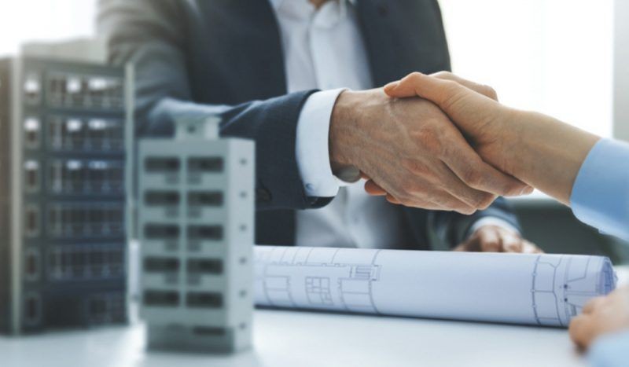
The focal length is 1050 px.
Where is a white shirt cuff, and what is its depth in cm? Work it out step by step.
Pixel: (316, 144)
Endpoints: (316, 196), (317, 92)
Apparent size = √((317 − 316)² + (196 − 92)²) = 104 px
Actual size ≈ 9.5 cm
Distance from the camera = focal length × actual size / apparent size = 1050 × 9.5 / 104 = 95.9 cm
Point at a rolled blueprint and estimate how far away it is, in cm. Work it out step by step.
Pixel: (434, 284)
Endpoints: (258, 277), (613, 287)
Apparent size = √((613 − 258)² + (287 − 277)²) = 355 px
Actual size ≈ 26.5 cm
Distance from the camera = focal length × actual size / apparent size = 1050 × 26.5 / 355 = 78.4 cm
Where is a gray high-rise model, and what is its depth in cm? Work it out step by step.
Pixel: (196, 238)
Endpoints: (194, 120), (199, 350)
Apparent size = √((199 − 194)² + (350 − 120)²) = 230 px
Actual size ≈ 14.0 cm
Distance from the camera = focal length × actual size / apparent size = 1050 × 14.0 / 230 = 63.9 cm
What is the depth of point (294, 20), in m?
1.288
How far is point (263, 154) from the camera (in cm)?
96.3
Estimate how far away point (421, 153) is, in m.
0.924
